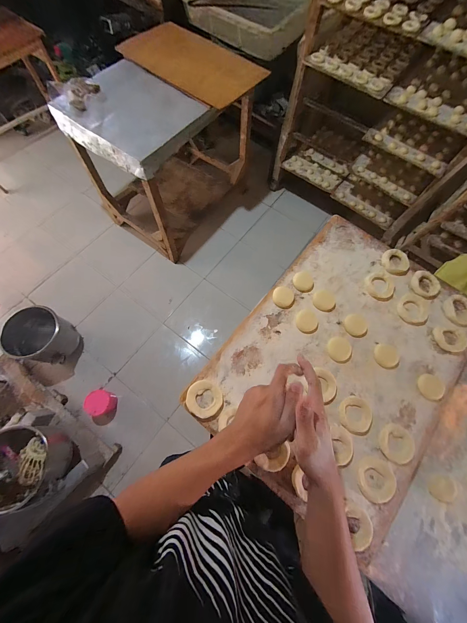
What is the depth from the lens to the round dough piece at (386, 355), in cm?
51.8
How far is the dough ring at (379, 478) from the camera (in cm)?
43.4
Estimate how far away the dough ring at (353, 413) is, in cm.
47.1
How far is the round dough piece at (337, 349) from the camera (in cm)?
51.8
